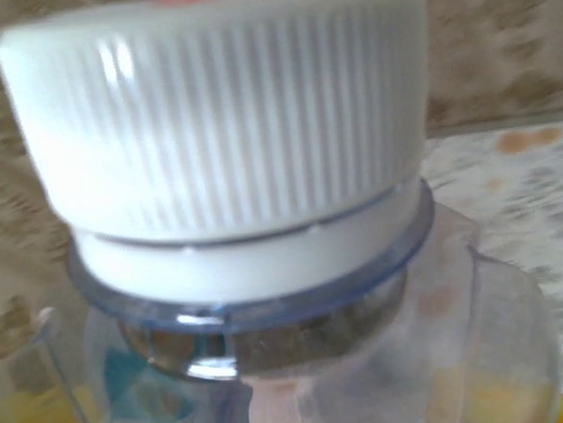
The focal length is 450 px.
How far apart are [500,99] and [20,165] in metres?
0.58

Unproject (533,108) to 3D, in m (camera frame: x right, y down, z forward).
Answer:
(0.347, -0.141, 0.606)

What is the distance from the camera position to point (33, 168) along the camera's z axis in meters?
0.33

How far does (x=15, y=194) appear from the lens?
31.9 centimetres

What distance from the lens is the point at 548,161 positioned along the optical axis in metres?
0.54

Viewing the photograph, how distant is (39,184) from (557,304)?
49.4 centimetres

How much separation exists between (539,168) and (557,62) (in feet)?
0.42

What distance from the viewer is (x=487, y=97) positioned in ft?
2.02

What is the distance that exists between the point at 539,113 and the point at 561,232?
0.20 m

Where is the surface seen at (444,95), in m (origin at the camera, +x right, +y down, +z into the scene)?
(0.235, -0.167, 0.639)

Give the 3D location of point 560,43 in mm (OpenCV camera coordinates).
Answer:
(325, -196, 512)

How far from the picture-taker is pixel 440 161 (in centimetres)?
63.7

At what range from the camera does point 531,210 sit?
52.3cm

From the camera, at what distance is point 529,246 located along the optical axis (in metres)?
0.50

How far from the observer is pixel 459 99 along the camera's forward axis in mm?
636

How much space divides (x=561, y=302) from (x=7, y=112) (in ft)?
1.73

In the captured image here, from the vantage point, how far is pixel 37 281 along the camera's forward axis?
1.080 ft
